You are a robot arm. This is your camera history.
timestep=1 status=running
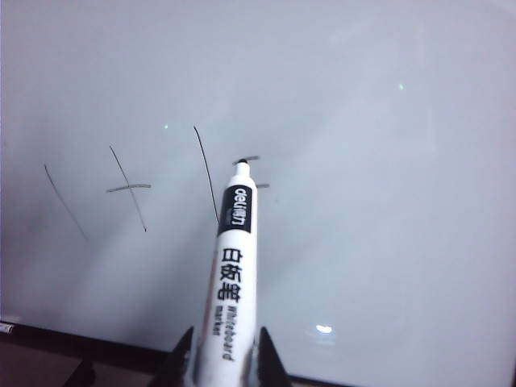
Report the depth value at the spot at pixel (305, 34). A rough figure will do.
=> About 25 cm
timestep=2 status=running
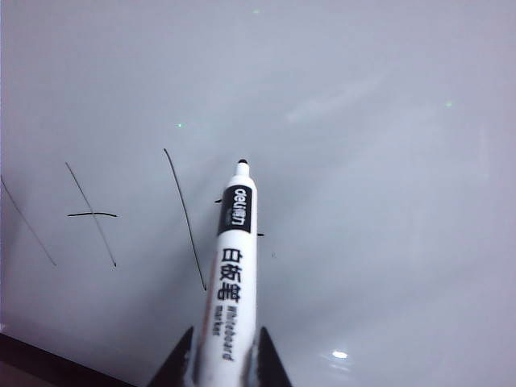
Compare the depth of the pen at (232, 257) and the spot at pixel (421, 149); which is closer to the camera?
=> The pen at (232, 257)
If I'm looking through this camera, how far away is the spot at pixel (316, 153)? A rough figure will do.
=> About 19 cm
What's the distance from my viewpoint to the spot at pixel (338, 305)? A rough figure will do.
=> About 24 cm
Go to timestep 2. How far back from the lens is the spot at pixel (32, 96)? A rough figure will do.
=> About 25 cm
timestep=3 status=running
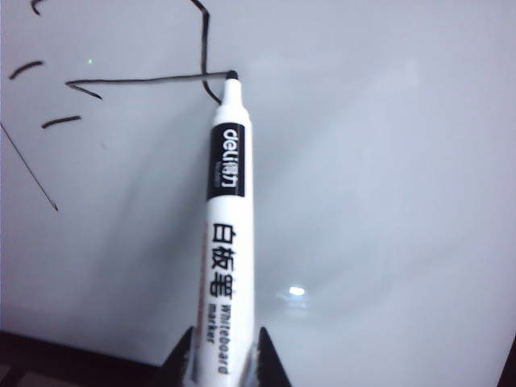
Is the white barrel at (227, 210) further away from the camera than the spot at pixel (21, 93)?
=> No
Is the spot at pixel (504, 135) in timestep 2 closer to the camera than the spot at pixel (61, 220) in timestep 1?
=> Yes
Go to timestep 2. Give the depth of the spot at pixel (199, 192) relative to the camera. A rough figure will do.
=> About 24 cm
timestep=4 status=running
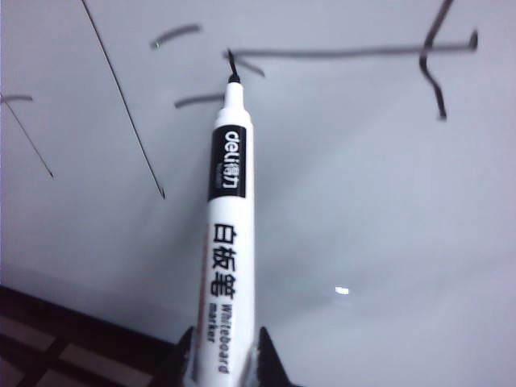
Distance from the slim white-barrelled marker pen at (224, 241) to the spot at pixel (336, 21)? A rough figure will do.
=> About 8 cm
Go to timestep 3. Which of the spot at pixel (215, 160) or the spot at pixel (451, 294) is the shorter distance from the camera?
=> The spot at pixel (215, 160)
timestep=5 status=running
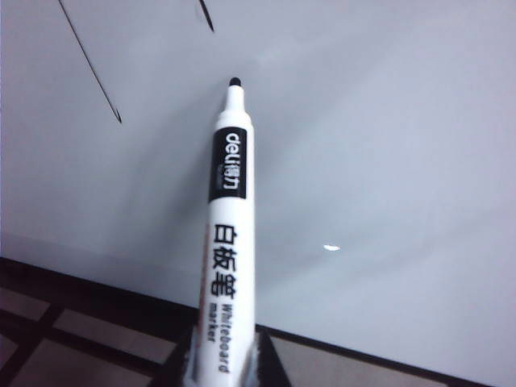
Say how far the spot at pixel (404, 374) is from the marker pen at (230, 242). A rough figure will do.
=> About 29 cm
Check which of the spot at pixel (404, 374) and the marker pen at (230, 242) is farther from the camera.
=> The spot at pixel (404, 374)
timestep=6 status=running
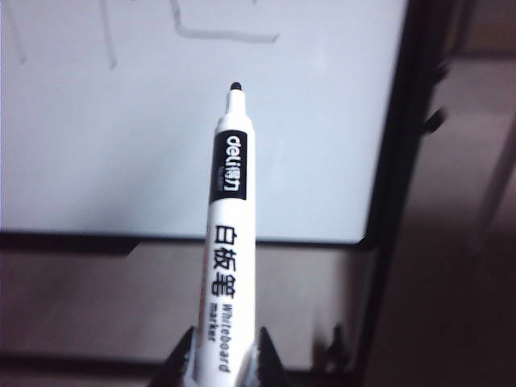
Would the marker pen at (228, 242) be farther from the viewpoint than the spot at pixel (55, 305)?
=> No
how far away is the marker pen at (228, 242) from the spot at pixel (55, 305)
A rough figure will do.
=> About 147 cm
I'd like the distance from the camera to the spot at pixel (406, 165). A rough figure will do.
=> About 39 cm
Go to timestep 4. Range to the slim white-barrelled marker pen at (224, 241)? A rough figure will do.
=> About 10 cm
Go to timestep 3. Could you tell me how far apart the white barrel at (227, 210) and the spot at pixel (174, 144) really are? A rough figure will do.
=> About 8 cm
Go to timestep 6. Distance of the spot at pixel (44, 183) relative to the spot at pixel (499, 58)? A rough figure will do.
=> About 320 cm
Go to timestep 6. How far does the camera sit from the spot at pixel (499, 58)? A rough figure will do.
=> About 273 cm
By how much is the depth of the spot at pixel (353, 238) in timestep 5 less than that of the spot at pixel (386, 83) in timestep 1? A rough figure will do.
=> 5 cm
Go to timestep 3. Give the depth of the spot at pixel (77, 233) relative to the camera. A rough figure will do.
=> About 26 cm
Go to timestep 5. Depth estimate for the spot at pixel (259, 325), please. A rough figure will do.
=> About 35 cm
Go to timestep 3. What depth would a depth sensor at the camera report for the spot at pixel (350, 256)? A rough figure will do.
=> About 20 cm
